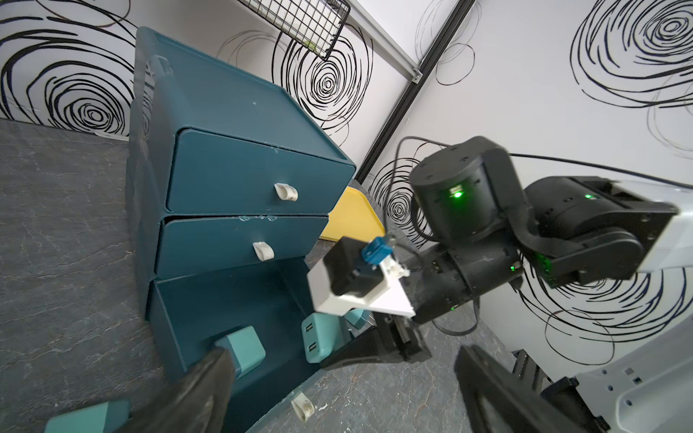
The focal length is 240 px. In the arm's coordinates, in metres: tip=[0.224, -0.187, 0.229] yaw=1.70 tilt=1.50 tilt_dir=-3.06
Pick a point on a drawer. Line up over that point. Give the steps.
Drawer: at (227, 172)
Where the gripper would land: below the picture
Gap right in the picture ≈ -0.092 m
Gap up in the picture ≈ 0.135 m
Picture right, in the arm's axes = (cos(yaw), sin(yaw)) = (cos(1.70), sin(1.70)) = (-0.129, 0.992)
Picture up, in the arm's axes = (-sin(yaw), cos(yaw)) = (-0.992, -0.129)
Move = gap right × picture right + gap up × picture up = -0.092 × (-0.129, 0.992) + 0.135 × (-0.992, -0.129) = (-0.122, -0.109) m
Goal = tip + move = (0.224, -0.187) + (-0.122, -0.109) = (0.102, -0.296) m
Length of the move = √((-0.122)² + (-0.109)²) = 0.164 m
Already lined up (within 0.02 m)? 0.164 ≥ 0.02, so no
